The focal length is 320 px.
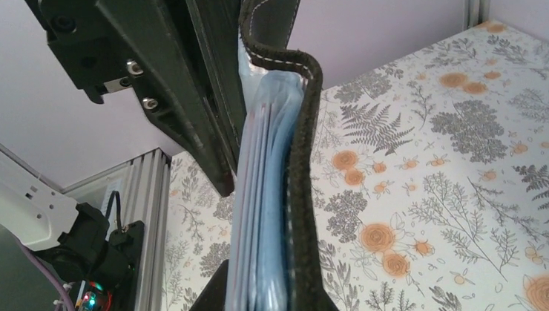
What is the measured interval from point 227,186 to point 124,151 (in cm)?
70.5

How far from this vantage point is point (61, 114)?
63.7 centimetres

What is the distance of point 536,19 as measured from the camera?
1.805 ft

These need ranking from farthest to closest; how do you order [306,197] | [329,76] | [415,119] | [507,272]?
1. [329,76]
2. [415,119]
3. [507,272]
4. [306,197]

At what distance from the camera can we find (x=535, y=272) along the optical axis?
1.070 feet

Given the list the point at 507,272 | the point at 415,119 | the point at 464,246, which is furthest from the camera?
the point at 415,119

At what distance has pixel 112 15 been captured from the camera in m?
0.102

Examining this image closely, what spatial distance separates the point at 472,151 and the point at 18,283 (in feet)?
2.652

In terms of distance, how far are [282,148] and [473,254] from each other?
37.8 cm

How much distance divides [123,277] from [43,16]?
0.464 meters

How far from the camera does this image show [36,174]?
2.335 ft

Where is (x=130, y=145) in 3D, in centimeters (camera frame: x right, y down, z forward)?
(-33.2, -2.4, 71.7)

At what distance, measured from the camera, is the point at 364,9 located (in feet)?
2.018

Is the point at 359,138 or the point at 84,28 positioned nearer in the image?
the point at 84,28

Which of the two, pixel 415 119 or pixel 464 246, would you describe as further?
pixel 415 119

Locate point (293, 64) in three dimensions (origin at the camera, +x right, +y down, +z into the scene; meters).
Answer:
(0.005, -0.024, 0.083)

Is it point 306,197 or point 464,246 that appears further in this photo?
point 464,246

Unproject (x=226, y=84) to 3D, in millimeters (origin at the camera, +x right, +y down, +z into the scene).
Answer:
(-16, -23, 104)

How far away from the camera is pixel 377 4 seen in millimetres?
613

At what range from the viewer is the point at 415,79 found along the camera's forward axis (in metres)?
0.590

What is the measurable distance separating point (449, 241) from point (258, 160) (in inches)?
15.08

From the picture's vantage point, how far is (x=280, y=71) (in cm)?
8.4

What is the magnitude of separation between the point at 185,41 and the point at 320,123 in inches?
19.89
